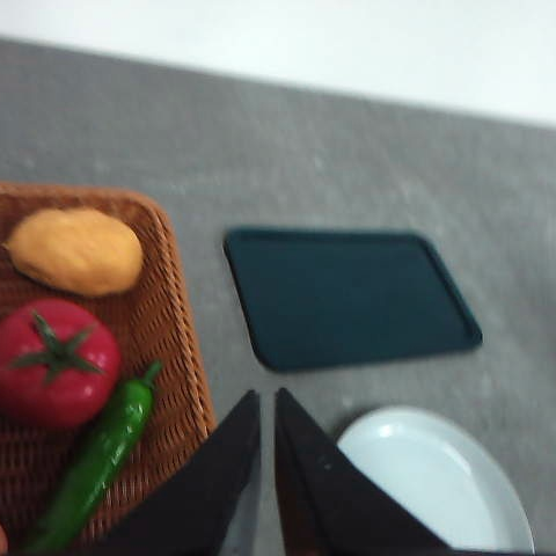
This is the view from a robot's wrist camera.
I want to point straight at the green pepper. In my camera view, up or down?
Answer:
down
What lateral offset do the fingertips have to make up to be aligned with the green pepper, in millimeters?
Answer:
99 to the left
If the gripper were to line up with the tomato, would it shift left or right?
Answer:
left
